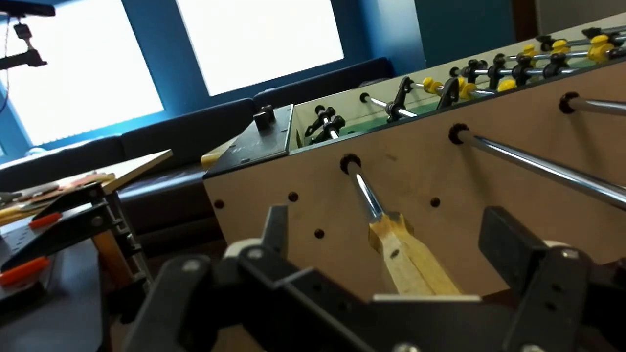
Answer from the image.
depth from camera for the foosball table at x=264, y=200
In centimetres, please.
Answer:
49.4 centimetres.
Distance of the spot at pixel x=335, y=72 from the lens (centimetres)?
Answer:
303.7 centimetres.
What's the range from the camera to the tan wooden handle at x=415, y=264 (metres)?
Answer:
0.198 metres.
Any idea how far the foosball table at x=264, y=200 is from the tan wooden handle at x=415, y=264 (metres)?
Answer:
0.322 metres.
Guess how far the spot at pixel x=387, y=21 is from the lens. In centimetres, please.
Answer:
293.1 centimetres.
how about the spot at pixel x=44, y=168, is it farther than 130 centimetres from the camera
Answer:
Yes.
